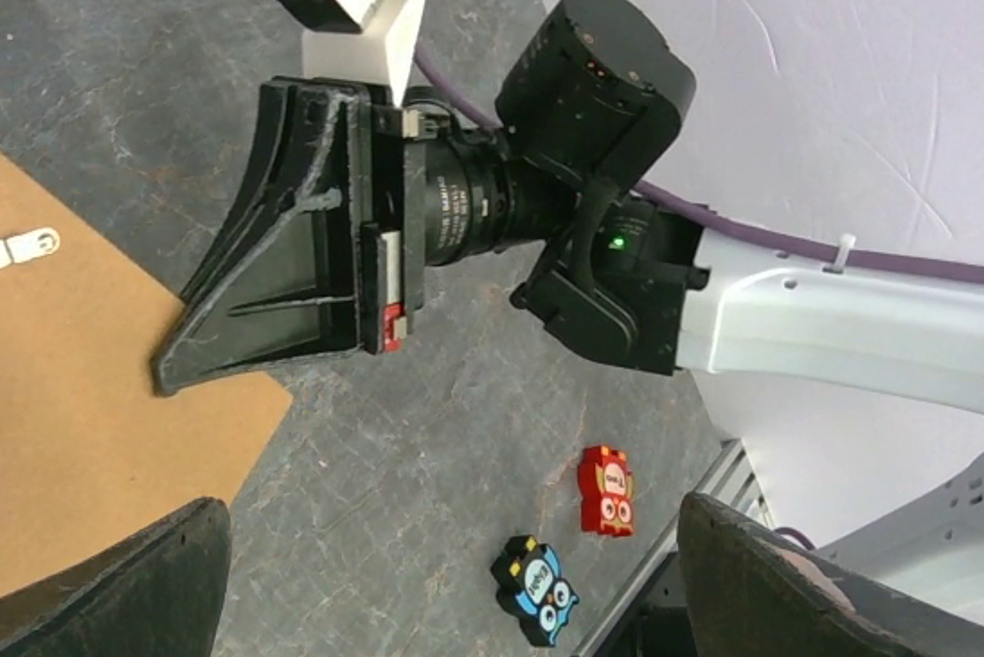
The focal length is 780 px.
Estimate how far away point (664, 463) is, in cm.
73.6
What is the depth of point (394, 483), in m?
0.487
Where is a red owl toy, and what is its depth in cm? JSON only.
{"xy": [603, 463], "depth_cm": 63.1}
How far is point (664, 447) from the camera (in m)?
0.741
